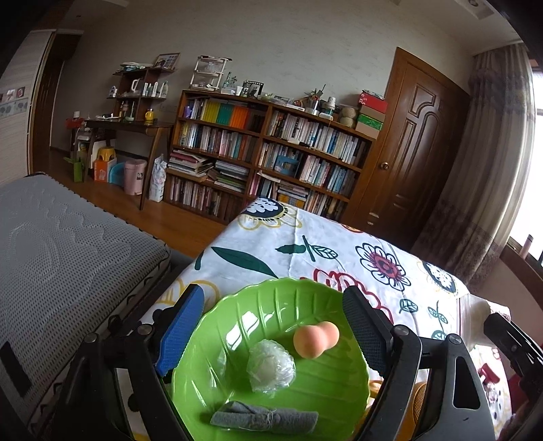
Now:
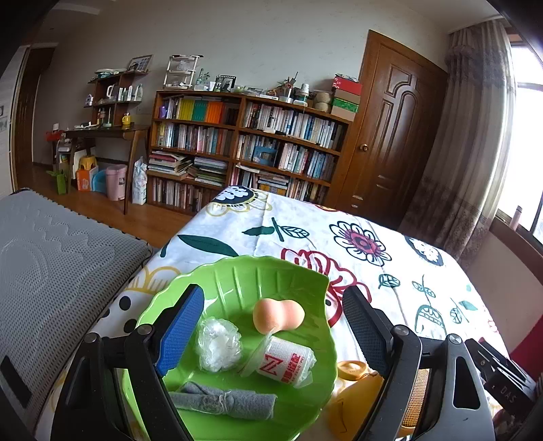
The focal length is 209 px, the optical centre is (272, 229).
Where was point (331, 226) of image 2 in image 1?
[357, 248]
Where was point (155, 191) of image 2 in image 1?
[173, 190]
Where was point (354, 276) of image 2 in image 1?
[379, 300]
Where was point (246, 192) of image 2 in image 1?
[276, 206]
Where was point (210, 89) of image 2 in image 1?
[237, 93]
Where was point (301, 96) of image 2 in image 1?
[327, 109]
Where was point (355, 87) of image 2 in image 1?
[381, 105]
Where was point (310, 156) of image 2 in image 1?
[332, 170]
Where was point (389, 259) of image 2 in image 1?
[409, 283]
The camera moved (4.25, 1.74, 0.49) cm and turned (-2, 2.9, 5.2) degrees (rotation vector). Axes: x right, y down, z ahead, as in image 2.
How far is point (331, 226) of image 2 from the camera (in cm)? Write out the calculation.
In image 1: (357, 248)
Lens distortion: too large to triangulate
Depth by eye ~ 46.3 cm
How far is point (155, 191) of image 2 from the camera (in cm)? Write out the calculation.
In image 1: (173, 190)
Lens distortion: too large to triangulate
Depth by eye ~ 174.1 cm
